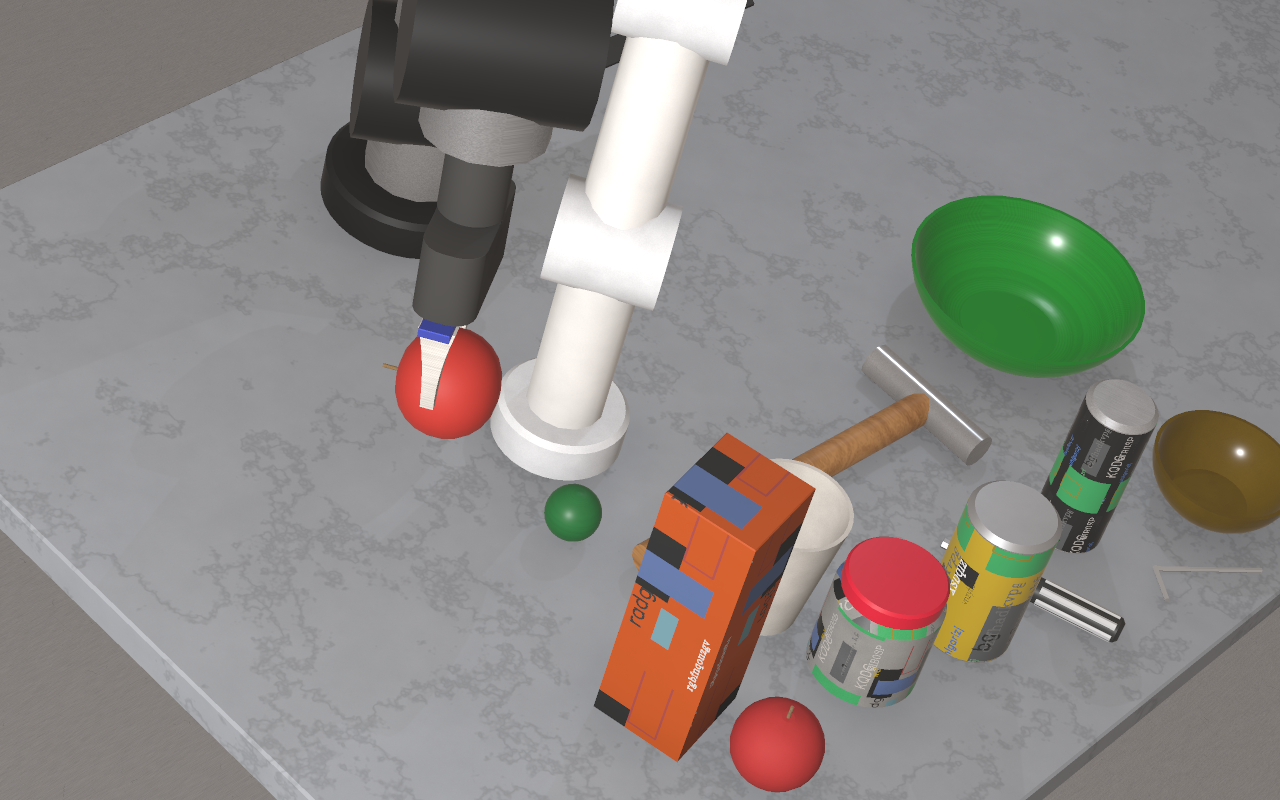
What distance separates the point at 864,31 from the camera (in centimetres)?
262.9

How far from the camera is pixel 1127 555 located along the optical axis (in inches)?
88.80

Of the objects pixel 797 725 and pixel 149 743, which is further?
pixel 149 743

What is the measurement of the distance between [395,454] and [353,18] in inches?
71.48

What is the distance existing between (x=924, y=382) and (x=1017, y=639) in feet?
0.74

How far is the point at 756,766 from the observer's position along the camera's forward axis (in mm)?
1994

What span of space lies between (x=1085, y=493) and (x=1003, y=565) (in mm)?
150

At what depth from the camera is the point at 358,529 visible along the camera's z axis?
2.11 meters

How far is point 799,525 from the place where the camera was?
195.0 centimetres

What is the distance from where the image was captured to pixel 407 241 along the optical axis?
229.0 centimetres

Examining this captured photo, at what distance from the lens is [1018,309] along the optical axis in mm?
2414

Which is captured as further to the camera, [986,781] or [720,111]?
[720,111]

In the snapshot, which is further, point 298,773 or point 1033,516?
point 1033,516

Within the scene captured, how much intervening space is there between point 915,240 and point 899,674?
16.71 inches

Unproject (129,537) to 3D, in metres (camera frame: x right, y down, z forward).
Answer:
(-0.337, 0.091, 2.057)

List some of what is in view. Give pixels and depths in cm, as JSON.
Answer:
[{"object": "hex key", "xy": [1197, 569], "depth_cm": 225.7}, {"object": "ball", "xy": [573, 512], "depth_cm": 211.5}]

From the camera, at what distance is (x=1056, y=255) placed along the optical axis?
95.79 inches

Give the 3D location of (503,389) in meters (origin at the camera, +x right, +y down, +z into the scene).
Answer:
(-0.096, -0.007, 2.183)
